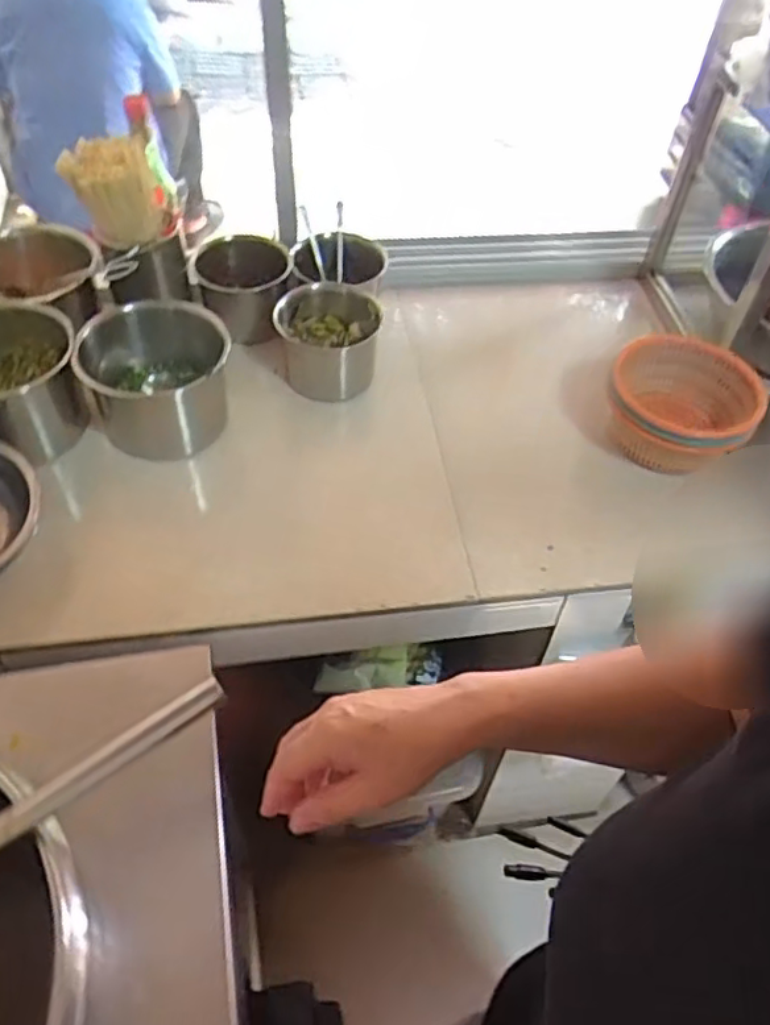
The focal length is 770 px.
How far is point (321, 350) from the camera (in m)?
0.949
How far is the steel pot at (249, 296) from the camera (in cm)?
106.5
